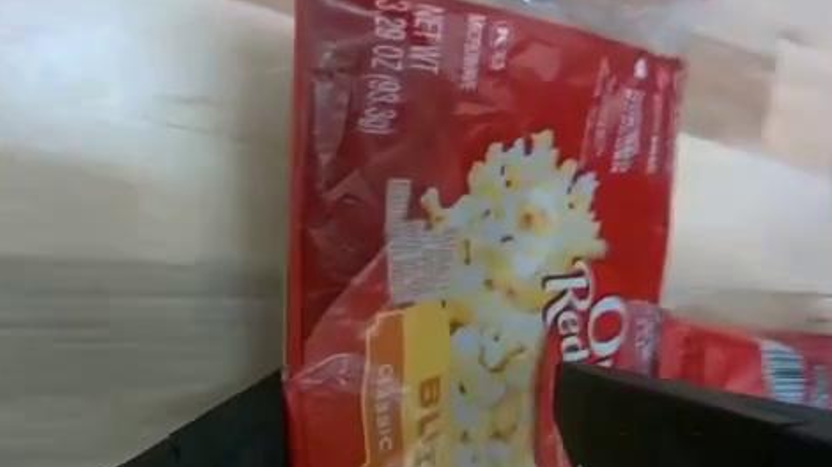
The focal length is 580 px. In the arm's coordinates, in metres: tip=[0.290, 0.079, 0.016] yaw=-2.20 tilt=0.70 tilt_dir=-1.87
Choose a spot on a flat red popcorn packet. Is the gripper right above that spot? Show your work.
Flat red popcorn packet: pixel (480, 305)
Going straight down, the gripper lands at: (422, 391)
Gap right in the image ≈ 0.003 m
Gap up in the image ≈ 0.017 m
Image right, in the arm's axes = (cos(yaw), sin(yaw)) = (cos(-2.20), sin(-2.20)) = (-0.589, -0.808)
Image up, in the arm's axes = (-sin(yaw), cos(yaw)) = (0.808, -0.589)
Move = gap right * image right + gap up * image up = 0.003 * (-0.589, -0.808) + 0.017 * (0.808, -0.589) = (0.012, -0.012) m
New position = tip + move = (0.290, 0.079) + (0.012, -0.012) = (0.302, 0.067) m
Length of the move = sqrt(0.012^2 + (-0.012)^2) = 0.017 m
Lined up (within 0.02 m)? 0.017 < 0.02, so yes
